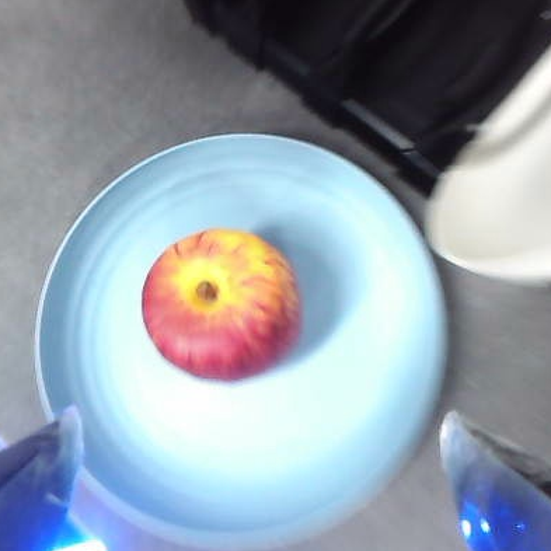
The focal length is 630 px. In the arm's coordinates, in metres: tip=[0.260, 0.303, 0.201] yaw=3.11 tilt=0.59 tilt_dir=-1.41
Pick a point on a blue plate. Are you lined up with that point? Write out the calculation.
Blue plate: at (258, 461)
Where the gripper would land: (308, 437)
Offset right in the image ~ -0.025 m
Offset up in the image ~ -0.012 m
Image right, in the arm's axes = (cos(yaw), sin(yaw)) = (cos(3.11), sin(3.11)) = (-1.000, 0.032)
Image up, in the arm's axes = (-sin(yaw), cos(yaw)) = (-0.032, -1.000)
Move = offset right * image right + offset up * image up = -0.025 * (-1.000, 0.032) + (-0.012) * (-0.032, -1.000) = (0.025, 0.011) m
New position = tip + move = (0.260, 0.303) + (0.025, 0.011) = (0.285, 0.314) m
Distance to move = sqrt(0.025**2 + 0.011**2) = 0.027 m
Lined up (within 0.02 m)? 0.027 >= 0.02, so no
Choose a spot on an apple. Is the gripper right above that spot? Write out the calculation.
Apple: at (220, 300)
Where the gripper would land: (308, 437)
Offset right in the image ~ -0.032 m
Offset up in the image ~ 0.054 m
Image right, in the arm's axes = (cos(yaw), sin(yaw)) = (cos(3.11), sin(3.11)) = (-1.000, 0.032)
Image up, in the arm's axes = (-sin(yaw), cos(yaw)) = (-0.032, -1.000)
Move = offset right * image right + offset up * image up = -0.032 * (-1.000, 0.032) + 0.054 * (-0.032, -1.000) = (0.030, -0.055) m
New position = tip + move = (0.260, 0.303) + (0.030, -0.055) = (0.290, 0.248) m
Distance to move = sqrt(0.030**2 + (-0.055)**2) = 0.063 m
Lined up (within 0.02 m)? 0.063 >= 0.02, so no
